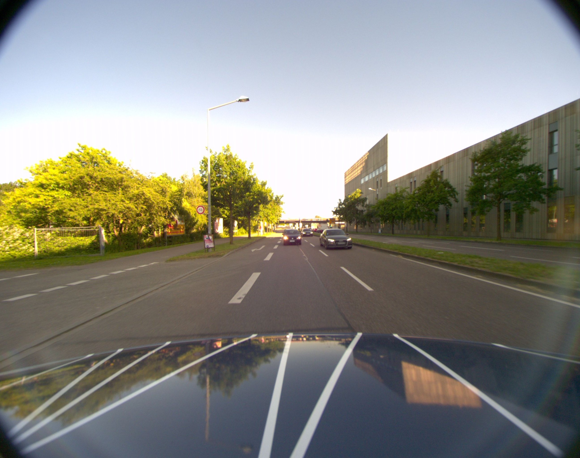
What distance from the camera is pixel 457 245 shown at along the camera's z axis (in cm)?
1653

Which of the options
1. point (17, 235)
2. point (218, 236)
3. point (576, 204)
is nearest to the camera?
point (17, 235)

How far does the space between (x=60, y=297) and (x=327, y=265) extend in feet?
27.4

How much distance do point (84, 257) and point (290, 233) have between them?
49.0 feet

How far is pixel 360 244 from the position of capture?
50.6ft

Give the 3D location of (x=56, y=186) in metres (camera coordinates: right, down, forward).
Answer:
(-17.51, -3.34, 15.18)

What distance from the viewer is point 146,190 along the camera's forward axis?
15155mm

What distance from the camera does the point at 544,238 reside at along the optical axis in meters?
21.8

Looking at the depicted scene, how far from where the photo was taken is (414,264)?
825 centimetres

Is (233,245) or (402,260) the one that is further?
(233,245)

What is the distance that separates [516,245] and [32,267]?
32218 millimetres

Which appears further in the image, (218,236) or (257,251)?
(218,236)

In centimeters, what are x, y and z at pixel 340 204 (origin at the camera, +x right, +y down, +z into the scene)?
(1677, -917, 6989)

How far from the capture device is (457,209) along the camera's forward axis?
32925 millimetres

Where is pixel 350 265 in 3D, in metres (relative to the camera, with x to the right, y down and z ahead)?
(2.50, 1.43, 8.62)

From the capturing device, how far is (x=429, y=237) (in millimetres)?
27901

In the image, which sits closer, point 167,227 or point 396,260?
point 396,260

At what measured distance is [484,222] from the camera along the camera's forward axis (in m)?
28.6

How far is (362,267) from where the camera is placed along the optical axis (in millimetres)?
8106

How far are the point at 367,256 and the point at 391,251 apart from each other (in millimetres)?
1361

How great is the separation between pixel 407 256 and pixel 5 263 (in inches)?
808

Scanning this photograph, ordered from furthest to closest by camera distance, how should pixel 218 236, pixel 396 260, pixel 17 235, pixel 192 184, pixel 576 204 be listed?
pixel 192 184 > pixel 218 236 > pixel 576 204 > pixel 17 235 > pixel 396 260

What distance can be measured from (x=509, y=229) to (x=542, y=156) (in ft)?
27.9
